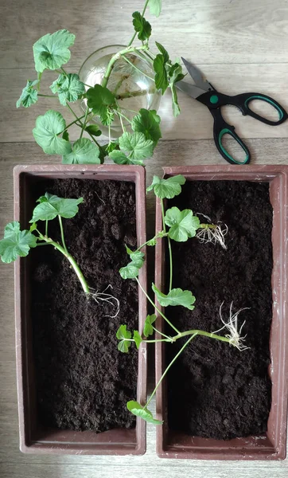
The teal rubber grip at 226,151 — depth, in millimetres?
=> 1078 millimetres.
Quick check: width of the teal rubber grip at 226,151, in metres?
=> 0.037 metres.
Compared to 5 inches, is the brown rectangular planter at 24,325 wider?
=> Yes.
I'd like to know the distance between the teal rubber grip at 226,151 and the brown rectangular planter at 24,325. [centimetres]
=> 40.4 centimetres.
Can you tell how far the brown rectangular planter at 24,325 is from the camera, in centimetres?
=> 97.2 centimetres.
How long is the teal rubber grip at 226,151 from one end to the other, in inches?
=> 2.5 inches.
